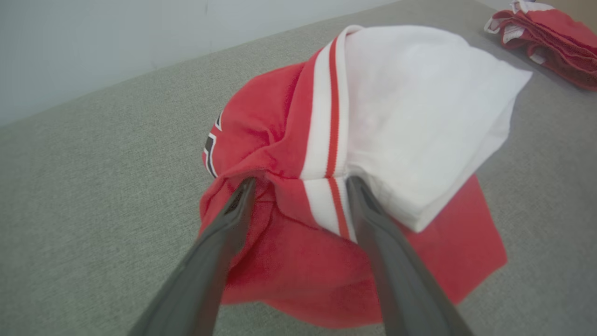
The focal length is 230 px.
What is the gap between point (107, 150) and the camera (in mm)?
194

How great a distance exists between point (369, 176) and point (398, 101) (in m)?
0.042

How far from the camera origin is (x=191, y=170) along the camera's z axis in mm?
180

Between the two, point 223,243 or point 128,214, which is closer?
point 223,243

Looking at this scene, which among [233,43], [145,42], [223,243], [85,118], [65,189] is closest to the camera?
[223,243]

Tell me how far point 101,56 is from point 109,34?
3.9 centimetres

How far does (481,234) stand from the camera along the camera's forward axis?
0.372 ft

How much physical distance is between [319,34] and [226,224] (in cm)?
31.9

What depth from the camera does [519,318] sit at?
0.457ft

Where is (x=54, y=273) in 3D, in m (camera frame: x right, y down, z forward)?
(-0.161, 0.064, 0.139)

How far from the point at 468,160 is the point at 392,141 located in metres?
0.034

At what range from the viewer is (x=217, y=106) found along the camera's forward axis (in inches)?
8.73

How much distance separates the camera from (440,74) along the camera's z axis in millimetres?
115

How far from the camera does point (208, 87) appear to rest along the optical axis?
0.242 metres

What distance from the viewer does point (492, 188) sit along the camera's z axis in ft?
0.596

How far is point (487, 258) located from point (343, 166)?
89mm

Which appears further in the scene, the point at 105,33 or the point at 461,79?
the point at 105,33

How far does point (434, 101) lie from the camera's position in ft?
0.362

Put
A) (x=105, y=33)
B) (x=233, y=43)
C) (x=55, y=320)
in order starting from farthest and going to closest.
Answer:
1. (x=233, y=43)
2. (x=105, y=33)
3. (x=55, y=320)

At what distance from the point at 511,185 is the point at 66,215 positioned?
35.4cm

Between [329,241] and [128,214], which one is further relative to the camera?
[128,214]

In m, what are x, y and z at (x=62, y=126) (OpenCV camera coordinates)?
(-0.237, -0.050, 0.214)

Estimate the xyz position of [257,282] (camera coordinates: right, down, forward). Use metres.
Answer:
(-0.019, 0.048, 0.101)
